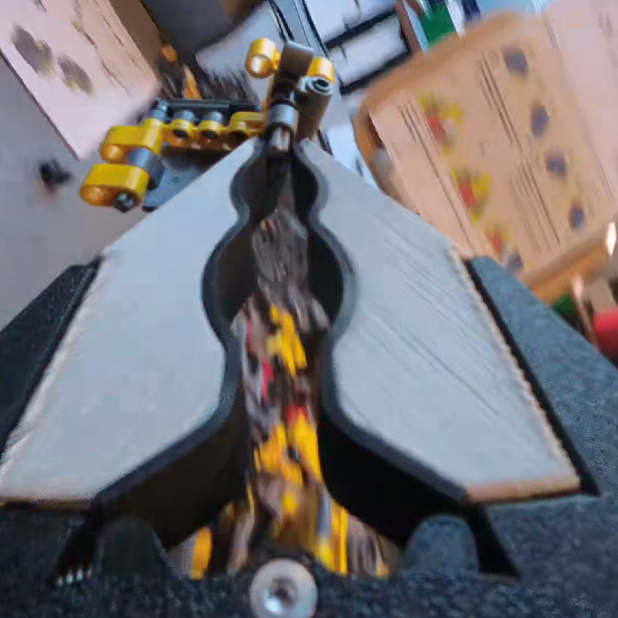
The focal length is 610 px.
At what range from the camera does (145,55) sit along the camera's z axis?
0.403 meters

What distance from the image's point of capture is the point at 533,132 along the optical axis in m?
0.673

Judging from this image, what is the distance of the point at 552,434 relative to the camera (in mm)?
75

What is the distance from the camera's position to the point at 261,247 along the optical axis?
45.8 centimetres

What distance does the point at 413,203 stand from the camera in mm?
646

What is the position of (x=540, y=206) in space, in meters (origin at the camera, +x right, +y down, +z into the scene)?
(0.273, -0.127, 0.711)

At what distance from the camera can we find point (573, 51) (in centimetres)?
66.1

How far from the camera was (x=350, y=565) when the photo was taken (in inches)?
17.41

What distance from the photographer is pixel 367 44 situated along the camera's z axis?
222.9 cm

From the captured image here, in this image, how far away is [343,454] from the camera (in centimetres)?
7.6

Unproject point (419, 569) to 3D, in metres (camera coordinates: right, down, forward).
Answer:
(0.010, 0.023, 0.061)
